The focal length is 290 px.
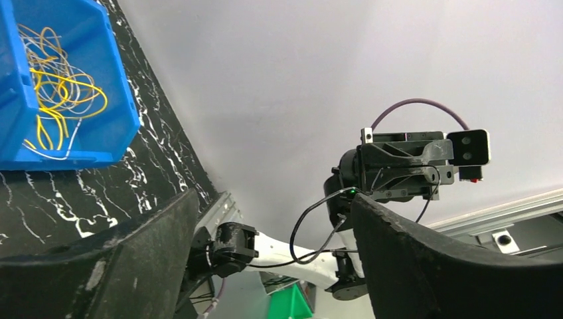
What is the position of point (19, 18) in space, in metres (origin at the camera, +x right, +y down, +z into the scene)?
(-0.357, -0.199, 0.395)

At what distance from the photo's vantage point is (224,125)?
78.1 centimetres

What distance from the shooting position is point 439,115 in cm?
68.7

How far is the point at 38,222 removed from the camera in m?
0.354

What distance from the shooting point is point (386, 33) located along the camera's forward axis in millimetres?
654

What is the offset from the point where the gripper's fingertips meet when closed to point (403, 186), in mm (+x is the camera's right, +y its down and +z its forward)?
(142, 9, 164)

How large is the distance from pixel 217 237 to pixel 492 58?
70.5 centimetres

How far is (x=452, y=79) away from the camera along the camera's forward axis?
2.167 feet

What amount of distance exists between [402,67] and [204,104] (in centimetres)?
50.4

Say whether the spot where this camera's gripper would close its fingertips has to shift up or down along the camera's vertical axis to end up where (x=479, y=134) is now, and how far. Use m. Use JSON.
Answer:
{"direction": "up", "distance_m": 0.049}

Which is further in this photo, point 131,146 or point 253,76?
point 253,76

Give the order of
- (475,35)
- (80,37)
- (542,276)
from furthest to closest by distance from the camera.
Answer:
(475,35) > (80,37) > (542,276)

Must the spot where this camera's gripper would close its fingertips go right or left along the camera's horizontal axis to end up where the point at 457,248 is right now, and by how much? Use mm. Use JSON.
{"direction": "right", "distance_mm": 51}

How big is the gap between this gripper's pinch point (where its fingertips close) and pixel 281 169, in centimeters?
64.6

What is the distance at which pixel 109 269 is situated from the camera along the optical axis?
72 millimetres

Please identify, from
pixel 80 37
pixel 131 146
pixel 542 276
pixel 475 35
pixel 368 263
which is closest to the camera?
pixel 542 276

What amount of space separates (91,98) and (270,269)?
1.362ft

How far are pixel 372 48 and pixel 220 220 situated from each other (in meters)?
0.563

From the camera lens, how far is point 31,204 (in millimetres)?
354

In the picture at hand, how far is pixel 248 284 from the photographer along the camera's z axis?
77.5 centimetres

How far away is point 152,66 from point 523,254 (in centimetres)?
101.7

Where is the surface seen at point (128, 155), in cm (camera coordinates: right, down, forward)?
(-27.7, -1.2, 53.5)

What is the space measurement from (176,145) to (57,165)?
1.094 feet

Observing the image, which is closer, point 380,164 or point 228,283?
point 380,164

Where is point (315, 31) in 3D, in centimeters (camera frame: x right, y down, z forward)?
(9.4, -31.0, 67.9)

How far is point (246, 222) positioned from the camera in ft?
2.844

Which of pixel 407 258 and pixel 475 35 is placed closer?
pixel 407 258
